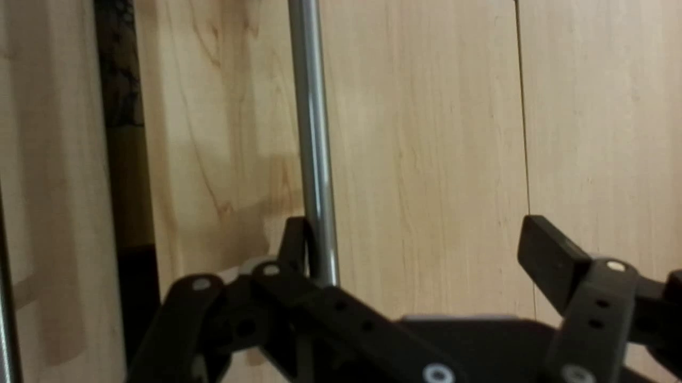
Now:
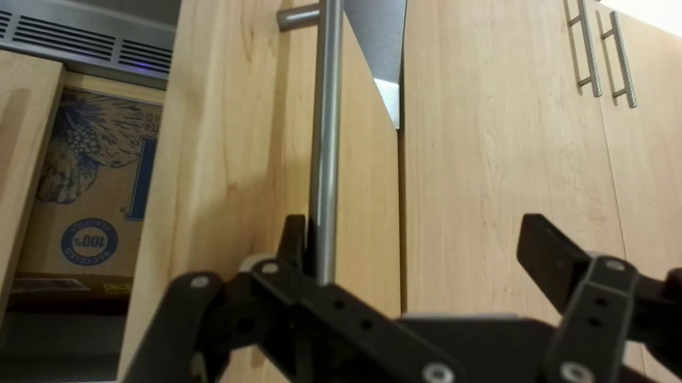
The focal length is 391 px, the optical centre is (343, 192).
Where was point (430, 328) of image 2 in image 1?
on the gripper
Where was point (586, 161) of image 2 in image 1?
[633, 41]
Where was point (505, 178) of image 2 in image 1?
[587, 61]
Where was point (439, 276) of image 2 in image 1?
[548, 175]
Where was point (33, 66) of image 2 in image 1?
out of view
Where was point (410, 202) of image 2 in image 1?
[526, 92]
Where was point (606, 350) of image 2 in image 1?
on the gripper
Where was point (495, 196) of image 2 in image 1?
[581, 81]
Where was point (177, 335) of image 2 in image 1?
on the gripper
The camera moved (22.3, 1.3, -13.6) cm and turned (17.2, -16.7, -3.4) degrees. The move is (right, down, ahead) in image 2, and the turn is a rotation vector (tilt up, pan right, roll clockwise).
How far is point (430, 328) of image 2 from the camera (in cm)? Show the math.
Same point in image 1: it moves with the camera, so can't triangulate
Depth by eye: about 9.3 cm
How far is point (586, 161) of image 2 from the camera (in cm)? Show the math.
Same point in image 1: (633, 41)
Lens distortion: small
With the camera's turn undone = (633, 41) rotated by (-17.2, 16.7, 3.4) degrees = (839, 164)
Disparity in x = 839 - 586 = 253 px
Pixels from centre = 839 - 343 = 496 px
Depth = (focal length * move right - pixels from centre * move ahead) / disparity = (391 * 22.3 - 496 * (-13.6)) / 253 = (8719.3 - (-6745.6)) / 253 = 15464.9 / 253 = 61.1 cm
